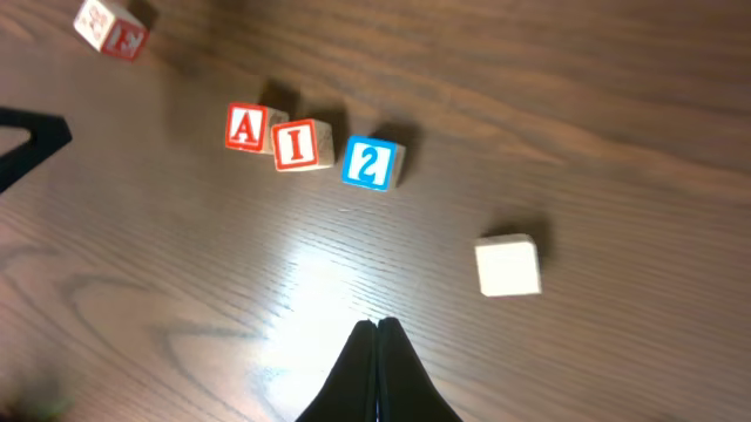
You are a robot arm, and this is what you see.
With a dark bar growing down from the image's top, would the block @ 505,252 stay uncovered longer than the cube @ 303,138?
Yes

For someone standing across from the camera and looking straight back at it, is the block @ 505,252 to the left or right of the cube @ 303,138?
Left

Would a left-to-right scan of this photo reach the block @ 505,252 before the cube @ 303,138?
No

